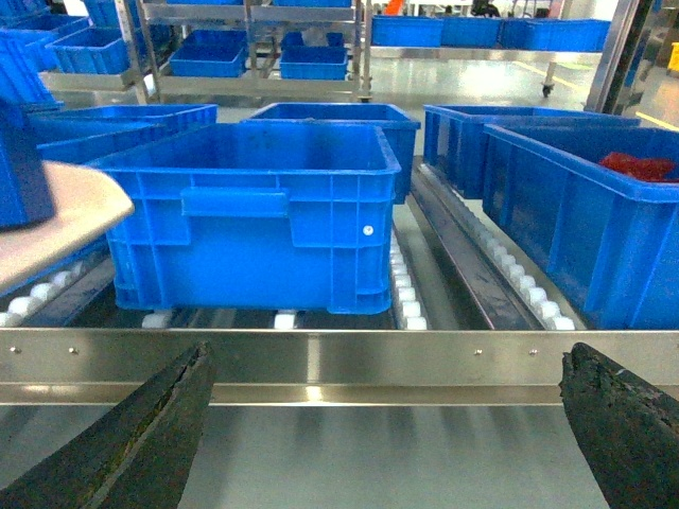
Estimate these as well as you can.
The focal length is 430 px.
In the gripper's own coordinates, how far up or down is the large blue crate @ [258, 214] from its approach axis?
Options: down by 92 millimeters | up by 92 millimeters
down by 92 millimeters
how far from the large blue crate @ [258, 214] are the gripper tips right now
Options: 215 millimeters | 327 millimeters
327 millimeters
